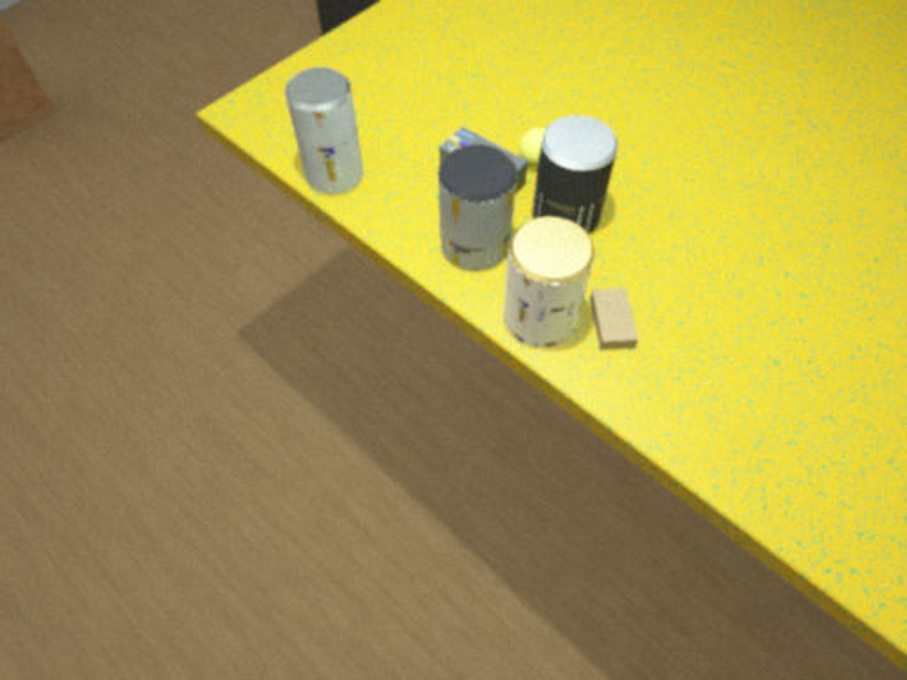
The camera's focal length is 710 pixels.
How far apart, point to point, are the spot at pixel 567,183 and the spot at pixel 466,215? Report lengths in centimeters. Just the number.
11
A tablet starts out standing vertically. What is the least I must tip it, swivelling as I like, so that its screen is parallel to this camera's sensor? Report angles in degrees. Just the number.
58
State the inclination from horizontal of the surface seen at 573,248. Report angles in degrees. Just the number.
0
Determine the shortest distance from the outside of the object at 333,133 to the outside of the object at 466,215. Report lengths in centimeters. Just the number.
12
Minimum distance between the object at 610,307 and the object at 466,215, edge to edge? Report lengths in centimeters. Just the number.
10
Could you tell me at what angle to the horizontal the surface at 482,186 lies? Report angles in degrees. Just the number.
2
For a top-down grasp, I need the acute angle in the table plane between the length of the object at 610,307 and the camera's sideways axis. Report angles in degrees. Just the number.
86
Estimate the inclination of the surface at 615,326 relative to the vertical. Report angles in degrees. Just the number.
90
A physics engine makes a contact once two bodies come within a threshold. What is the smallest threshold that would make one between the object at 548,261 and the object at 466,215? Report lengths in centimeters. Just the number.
4
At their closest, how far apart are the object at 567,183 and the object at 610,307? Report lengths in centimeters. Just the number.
7
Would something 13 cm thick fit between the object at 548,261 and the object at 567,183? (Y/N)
N
